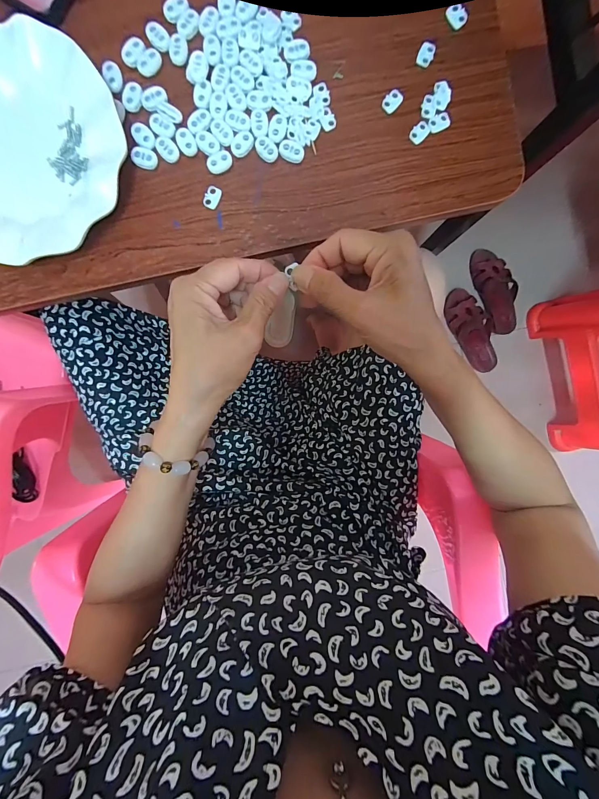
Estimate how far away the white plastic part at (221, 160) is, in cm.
28.0
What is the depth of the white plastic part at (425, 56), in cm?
27.8
